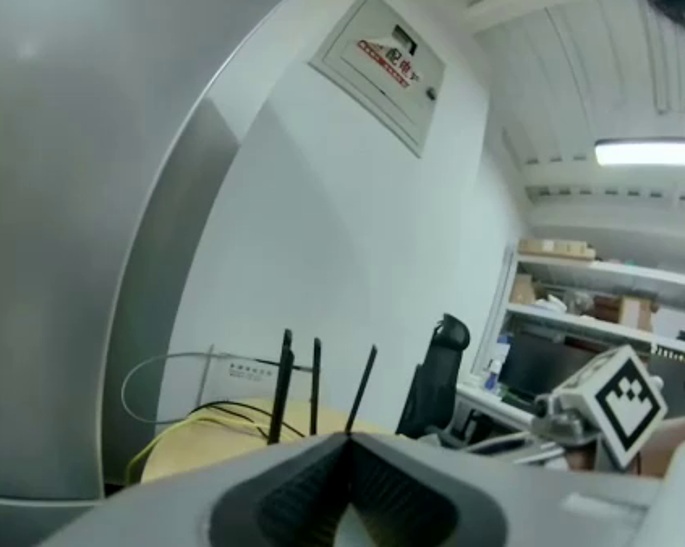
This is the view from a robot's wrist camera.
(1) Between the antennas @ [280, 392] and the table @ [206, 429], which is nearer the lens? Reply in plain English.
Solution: Weighing the table @ [206, 429] against the antennas @ [280, 392] for camera distance, the nearer is the antennas.
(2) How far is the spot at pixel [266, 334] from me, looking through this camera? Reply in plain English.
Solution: In this image, the depth of the spot at pixel [266, 334] is roughly 0.559 m.
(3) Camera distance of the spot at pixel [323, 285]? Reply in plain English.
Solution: Along the camera's viewing axis, the spot at pixel [323, 285] is 0.640 m out.
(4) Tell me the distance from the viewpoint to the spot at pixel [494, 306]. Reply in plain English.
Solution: The spot at pixel [494, 306] appears at a camera distance of 1.787 m.
